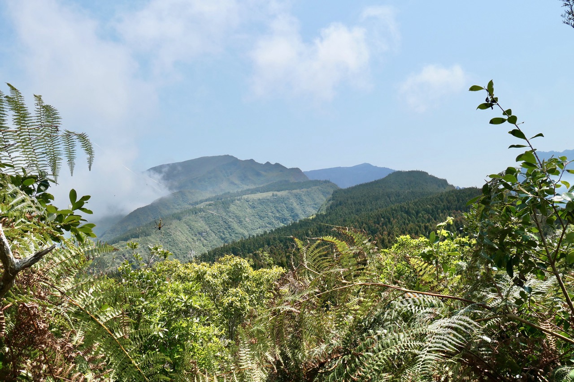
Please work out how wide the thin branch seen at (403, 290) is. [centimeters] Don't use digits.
one centimetre
